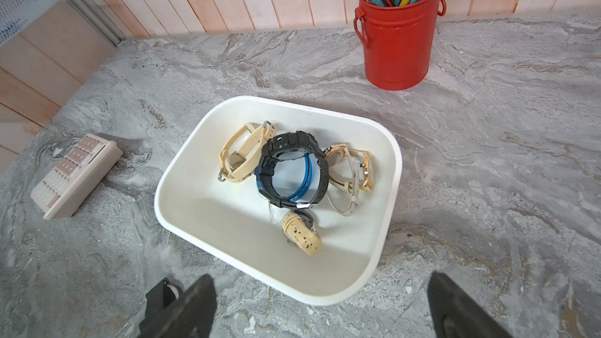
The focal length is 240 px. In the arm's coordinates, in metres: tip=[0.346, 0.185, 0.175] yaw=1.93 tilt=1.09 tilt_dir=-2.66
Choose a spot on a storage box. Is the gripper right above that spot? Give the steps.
Storage box: pixel (216, 213)
Going straight down, the gripper lands at: (367, 314)
Error right in the picture ≈ -0.177 m
Error up in the picture ≈ 0.100 m
Picture right, in the arm's axes = (cos(yaw), sin(yaw)) = (cos(1.93), sin(1.93)) = (-0.352, 0.936)
Picture up, in the arm's axes = (-sin(yaw), cos(yaw)) = (-0.936, -0.352)
Move = error right * picture right + error up * picture up = -0.177 * (-0.352, 0.936) + 0.100 * (-0.936, -0.352) = (-0.031, -0.201) m
New position = tip + move = (0.346, 0.185) + (-0.031, -0.201) = (0.315, -0.016) m
Distance to move = sqrt((-0.031)^2 + (-0.201)^2) = 0.203 m
Lined up (within 0.02 m)? 0.203 >= 0.02, so no
